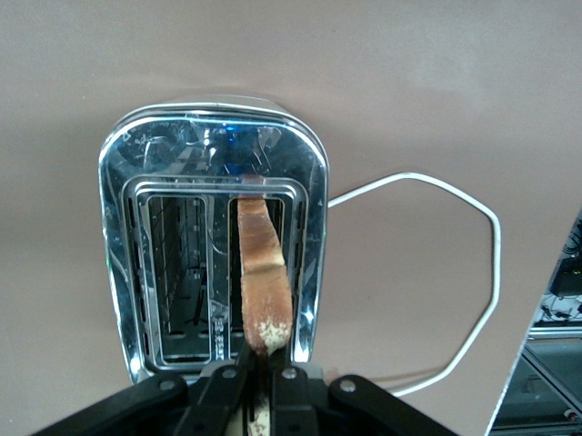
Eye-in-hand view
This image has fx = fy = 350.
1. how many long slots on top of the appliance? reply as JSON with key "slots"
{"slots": 2}
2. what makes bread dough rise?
Gas from the yeast
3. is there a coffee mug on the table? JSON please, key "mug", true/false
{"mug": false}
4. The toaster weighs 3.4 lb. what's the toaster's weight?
3.4 lb
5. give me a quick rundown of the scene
A shiny metal toaster sits on a plain beige-grey surface, with a white cord looping out to its right. A black gripper at the bottom is holding a browned slice of bread over the right-hand slot. Some dark equipment is visible past the edge of the surface at the lower right.
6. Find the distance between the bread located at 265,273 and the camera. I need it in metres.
0.143 meters
